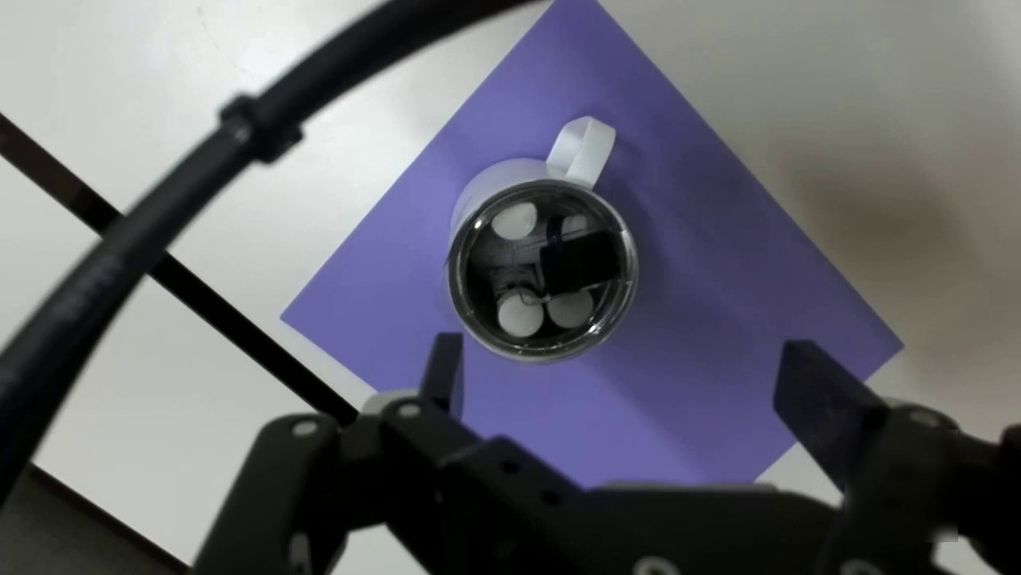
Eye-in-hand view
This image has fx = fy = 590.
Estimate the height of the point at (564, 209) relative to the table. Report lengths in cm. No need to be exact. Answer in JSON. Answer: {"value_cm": 10}
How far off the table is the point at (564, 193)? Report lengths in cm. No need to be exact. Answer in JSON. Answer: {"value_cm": 10}
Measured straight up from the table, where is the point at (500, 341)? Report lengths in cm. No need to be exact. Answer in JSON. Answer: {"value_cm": 10}
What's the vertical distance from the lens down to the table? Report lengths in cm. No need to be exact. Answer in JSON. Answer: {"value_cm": 34}
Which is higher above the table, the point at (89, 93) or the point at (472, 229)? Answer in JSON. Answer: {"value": "point at (472, 229)"}
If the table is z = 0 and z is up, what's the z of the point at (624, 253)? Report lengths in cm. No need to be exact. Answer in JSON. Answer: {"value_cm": 10}
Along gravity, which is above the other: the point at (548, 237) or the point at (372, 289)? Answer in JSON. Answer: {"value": "point at (548, 237)"}
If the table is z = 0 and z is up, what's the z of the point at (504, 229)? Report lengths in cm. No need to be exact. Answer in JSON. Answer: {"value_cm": 9}
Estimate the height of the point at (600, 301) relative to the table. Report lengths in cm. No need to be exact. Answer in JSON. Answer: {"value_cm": 9}
